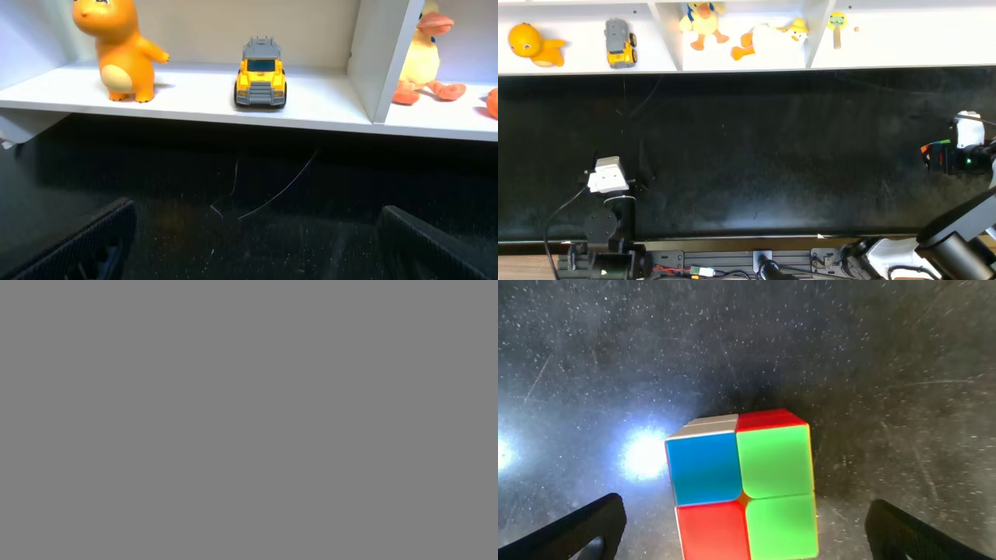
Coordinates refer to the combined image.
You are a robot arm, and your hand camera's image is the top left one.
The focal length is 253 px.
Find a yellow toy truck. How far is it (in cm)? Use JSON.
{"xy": [261, 74], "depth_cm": 28.3}
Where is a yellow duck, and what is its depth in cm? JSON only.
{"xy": [424, 57], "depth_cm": 31.6}
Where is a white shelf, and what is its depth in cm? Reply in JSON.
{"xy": [194, 109], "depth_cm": 31.3}
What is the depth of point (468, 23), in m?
0.34
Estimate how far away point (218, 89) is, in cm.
36.7
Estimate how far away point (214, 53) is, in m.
0.46
